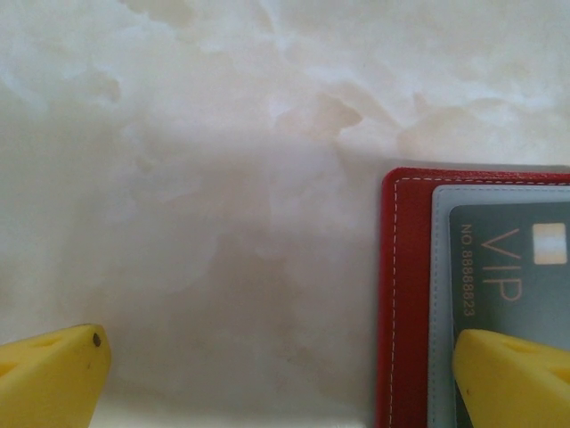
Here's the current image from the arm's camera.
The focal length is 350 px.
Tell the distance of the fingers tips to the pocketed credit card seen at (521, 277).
6.6 cm.
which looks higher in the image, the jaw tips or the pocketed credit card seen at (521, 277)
The pocketed credit card seen at (521, 277).
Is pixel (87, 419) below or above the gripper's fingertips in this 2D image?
Below.
